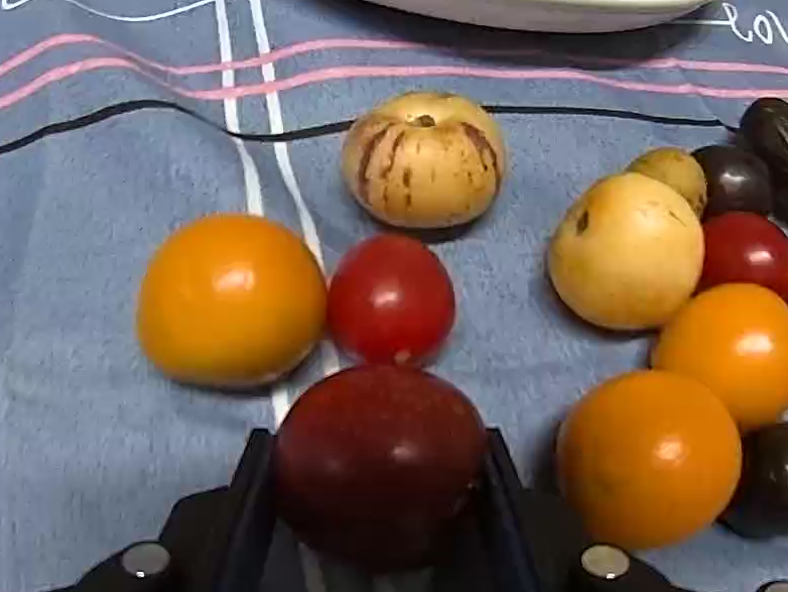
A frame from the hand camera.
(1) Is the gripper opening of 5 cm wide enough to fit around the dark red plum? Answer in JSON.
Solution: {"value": true}
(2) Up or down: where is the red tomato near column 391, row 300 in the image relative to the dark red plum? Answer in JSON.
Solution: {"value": "up"}
